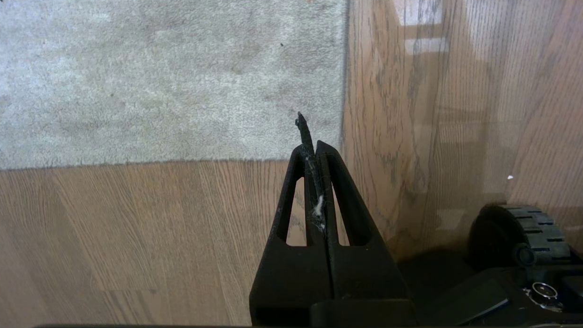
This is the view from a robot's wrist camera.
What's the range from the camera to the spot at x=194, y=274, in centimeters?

59.4 centimeters

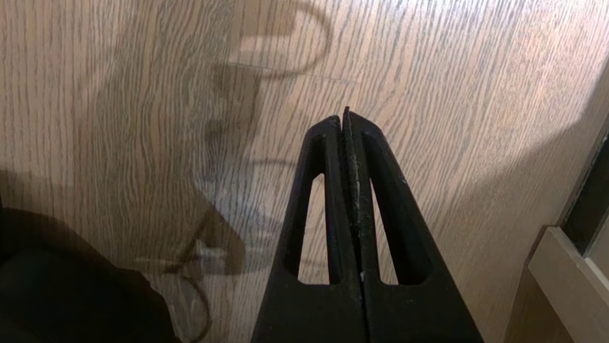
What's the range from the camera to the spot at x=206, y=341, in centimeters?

61.1 centimeters

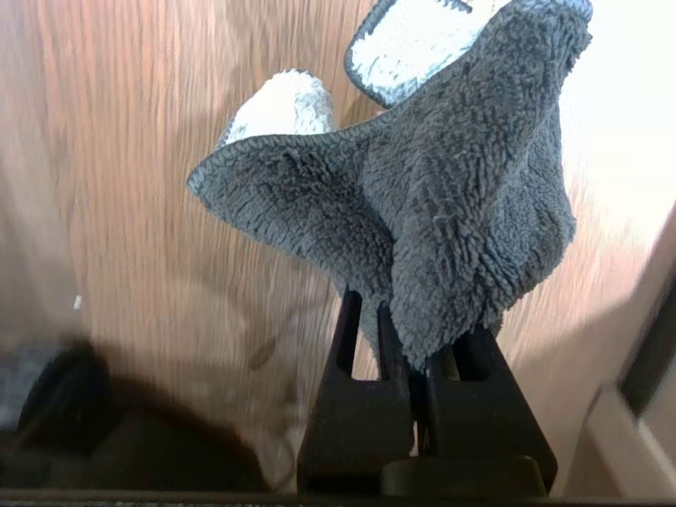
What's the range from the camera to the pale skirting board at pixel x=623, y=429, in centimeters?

46.8 centimeters

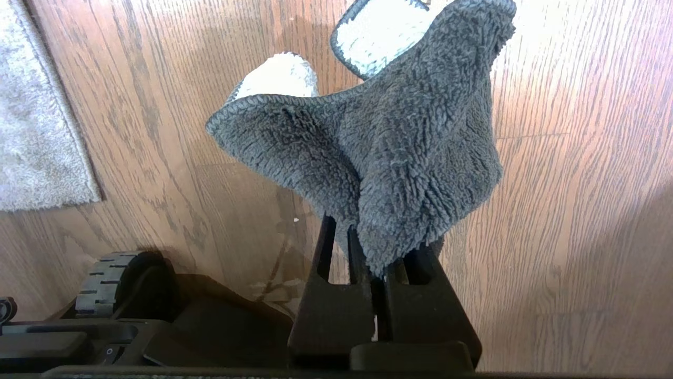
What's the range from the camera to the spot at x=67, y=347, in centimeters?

34.0 centimeters

